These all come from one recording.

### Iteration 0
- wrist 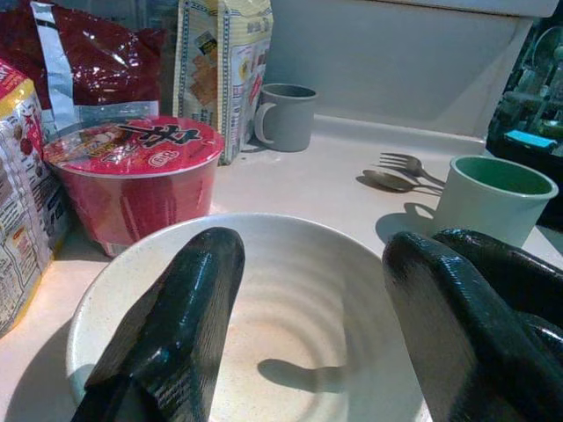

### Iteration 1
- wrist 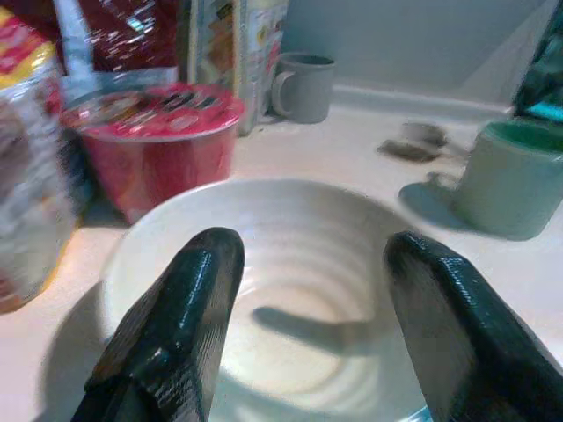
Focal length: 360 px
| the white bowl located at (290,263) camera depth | 22.4 cm. |
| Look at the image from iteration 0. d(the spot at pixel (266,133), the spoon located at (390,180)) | 18.5 cm. |
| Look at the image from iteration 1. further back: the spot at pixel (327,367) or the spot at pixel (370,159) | The spot at pixel (370,159). |
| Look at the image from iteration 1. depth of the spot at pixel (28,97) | 21.0 cm. |
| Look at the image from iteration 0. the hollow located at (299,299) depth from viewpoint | 22.9 cm. |
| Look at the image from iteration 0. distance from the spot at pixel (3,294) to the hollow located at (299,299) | 17.8 cm. |
